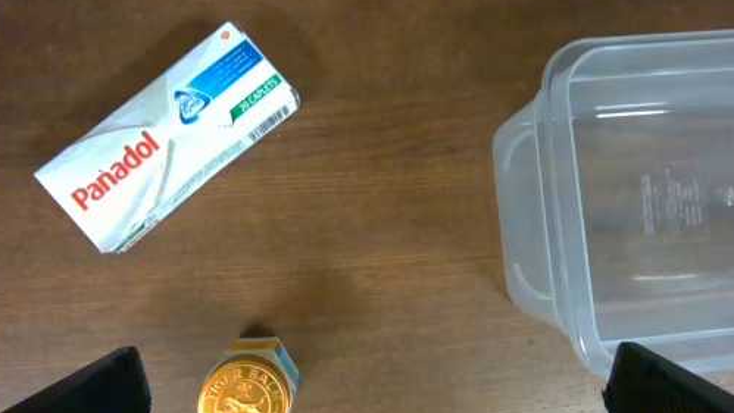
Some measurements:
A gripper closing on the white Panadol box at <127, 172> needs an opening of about 2 inches.
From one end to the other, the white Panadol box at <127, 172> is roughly 5 inches.
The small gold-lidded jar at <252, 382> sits 8 inches from the camera.
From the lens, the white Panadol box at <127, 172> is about 9 inches away.
